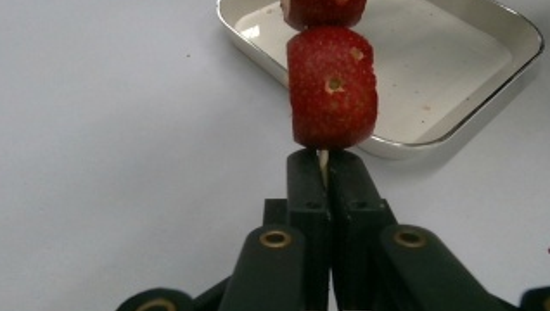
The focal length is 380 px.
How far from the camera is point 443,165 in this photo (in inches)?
6.95

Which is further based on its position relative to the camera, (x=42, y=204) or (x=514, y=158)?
(x=514, y=158)

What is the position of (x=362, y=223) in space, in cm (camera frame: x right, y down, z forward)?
(1.8, 1.4, 7.5)

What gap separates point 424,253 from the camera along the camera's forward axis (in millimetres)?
65

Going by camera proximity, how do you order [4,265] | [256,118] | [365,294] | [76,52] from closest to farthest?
[365,294] < [4,265] < [256,118] < [76,52]

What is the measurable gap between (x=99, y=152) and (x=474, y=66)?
20.9 cm

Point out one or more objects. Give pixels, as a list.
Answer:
- metal tray (469, 113)

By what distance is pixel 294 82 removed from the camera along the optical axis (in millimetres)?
91

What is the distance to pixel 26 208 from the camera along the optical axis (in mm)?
152

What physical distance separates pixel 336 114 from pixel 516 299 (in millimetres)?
109

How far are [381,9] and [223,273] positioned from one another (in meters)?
0.199

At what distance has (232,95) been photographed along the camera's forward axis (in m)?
0.195

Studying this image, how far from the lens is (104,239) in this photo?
146 mm

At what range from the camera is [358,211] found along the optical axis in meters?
0.075

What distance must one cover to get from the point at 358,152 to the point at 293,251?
117 mm

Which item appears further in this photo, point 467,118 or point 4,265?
point 467,118

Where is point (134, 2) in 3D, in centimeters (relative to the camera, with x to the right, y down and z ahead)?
(-9.0, -9.8, 24.1)

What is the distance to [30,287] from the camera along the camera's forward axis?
13.4 cm
